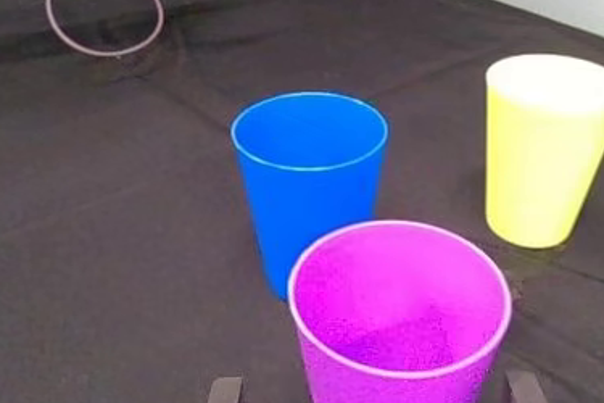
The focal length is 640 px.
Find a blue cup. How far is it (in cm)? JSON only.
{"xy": [308, 187], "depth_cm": 23.9}
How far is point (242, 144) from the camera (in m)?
0.265
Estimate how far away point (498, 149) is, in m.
0.300
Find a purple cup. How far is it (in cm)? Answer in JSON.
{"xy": [400, 358], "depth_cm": 23.9}
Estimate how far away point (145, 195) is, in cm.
36.0
